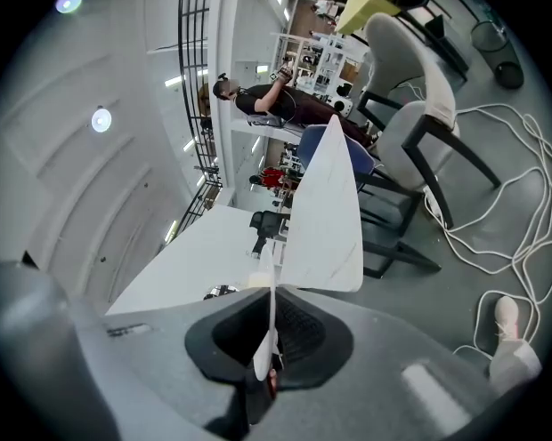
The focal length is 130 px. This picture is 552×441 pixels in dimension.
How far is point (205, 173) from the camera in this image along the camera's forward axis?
15.623 feet

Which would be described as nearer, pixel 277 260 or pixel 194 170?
pixel 277 260

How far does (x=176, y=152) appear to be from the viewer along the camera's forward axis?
406.0cm

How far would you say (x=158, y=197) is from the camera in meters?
4.50

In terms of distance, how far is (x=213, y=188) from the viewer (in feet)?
15.92

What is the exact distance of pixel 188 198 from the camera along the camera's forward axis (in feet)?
19.14

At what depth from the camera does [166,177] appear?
4430 mm

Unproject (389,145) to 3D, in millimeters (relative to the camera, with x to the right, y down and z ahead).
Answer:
(544, -361, 486)

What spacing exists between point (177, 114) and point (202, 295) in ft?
18.50

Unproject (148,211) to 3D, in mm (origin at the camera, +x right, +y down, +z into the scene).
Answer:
(-5040, -381, 4125)

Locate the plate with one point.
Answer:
(272, 312)

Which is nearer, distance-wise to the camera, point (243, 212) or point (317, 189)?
point (317, 189)

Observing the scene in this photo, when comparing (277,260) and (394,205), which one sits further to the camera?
(277,260)

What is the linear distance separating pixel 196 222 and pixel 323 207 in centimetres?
262.0

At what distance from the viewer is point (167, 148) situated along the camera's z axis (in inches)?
142.63

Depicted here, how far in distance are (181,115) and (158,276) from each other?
5.28 m

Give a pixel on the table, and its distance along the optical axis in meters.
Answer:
(331,213), 0.370 meters

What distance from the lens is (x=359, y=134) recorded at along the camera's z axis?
3.666 feet

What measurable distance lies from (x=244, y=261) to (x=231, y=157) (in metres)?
3.06
